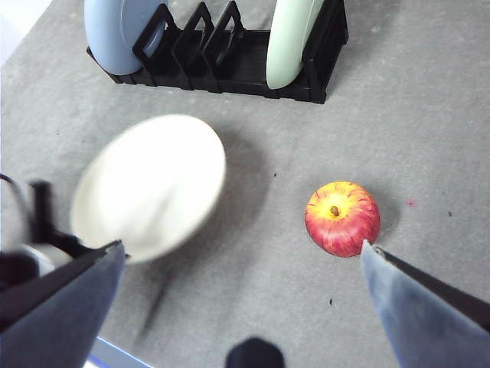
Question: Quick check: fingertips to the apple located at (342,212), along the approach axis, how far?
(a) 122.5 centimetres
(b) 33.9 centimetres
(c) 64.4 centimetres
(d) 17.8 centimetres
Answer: d

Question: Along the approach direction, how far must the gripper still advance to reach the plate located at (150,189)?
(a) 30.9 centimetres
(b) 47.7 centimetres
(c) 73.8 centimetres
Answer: a

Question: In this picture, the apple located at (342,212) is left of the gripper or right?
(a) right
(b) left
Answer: a

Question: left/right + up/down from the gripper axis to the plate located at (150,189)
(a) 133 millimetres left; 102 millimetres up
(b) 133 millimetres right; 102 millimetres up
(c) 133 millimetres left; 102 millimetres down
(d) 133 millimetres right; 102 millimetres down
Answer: c

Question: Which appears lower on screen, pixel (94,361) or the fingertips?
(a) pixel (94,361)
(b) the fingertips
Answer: a

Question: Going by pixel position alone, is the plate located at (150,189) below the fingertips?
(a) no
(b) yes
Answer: a

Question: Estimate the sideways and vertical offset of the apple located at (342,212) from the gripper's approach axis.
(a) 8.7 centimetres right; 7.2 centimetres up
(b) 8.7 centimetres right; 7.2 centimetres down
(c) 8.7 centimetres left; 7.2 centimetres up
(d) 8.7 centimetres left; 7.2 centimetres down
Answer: b

